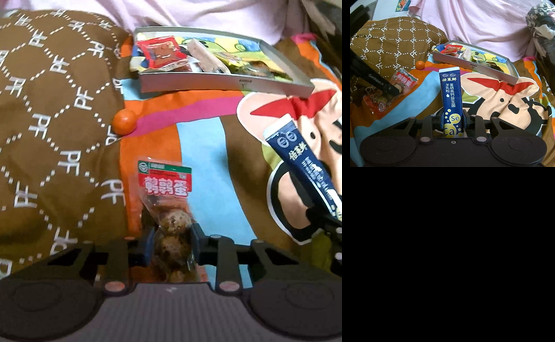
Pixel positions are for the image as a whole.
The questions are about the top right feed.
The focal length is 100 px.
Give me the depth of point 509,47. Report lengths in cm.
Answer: Along the camera's viewing axis, point 509,47 is 47.6 cm out.
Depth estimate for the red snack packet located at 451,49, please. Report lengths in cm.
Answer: The camera sees the red snack packet located at 451,49 at a depth of 41.0 cm.
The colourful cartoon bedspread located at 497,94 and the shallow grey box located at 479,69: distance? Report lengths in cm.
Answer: The straight-line distance between the colourful cartoon bedspread located at 497,94 and the shallow grey box located at 479,69 is 11.1 cm.
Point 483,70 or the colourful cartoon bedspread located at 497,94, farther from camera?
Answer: Between point 483,70 and the colourful cartoon bedspread located at 497,94, the one lying at greater depth is point 483,70.
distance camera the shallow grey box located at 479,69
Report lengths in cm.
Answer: The depth of the shallow grey box located at 479,69 is 32.8 cm.
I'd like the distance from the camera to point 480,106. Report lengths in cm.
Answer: The distance from the camera to point 480,106 is 25.3 cm.
